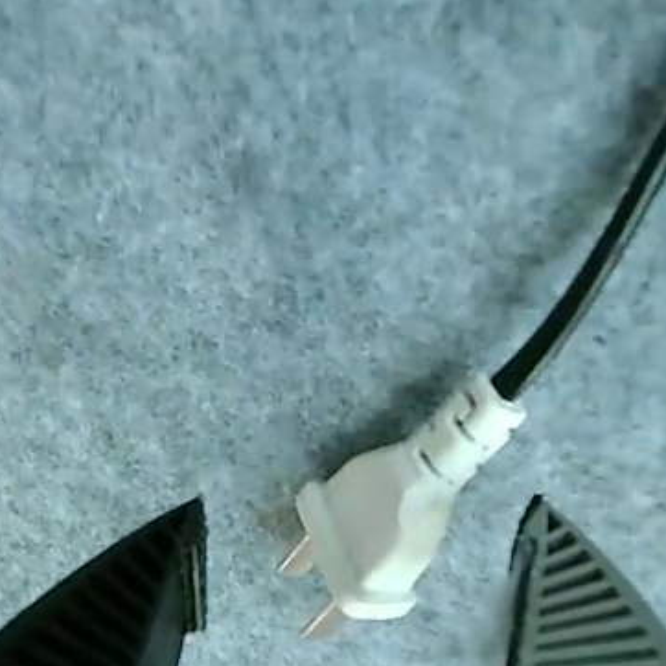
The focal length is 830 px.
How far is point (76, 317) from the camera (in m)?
0.134
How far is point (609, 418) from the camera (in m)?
0.121
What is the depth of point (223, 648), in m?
0.166
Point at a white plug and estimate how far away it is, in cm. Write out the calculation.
Position in the image: (378, 517)
Edge pixels: (336, 472), (444, 535)
Apparent span = √((444 - 336)² + (535 - 472)²) = 125 px
Physical span ≈ 2.0 cm
Depth = focal length × physical span / apparent span = 830 × 2.0 / 125 = 13.3 cm
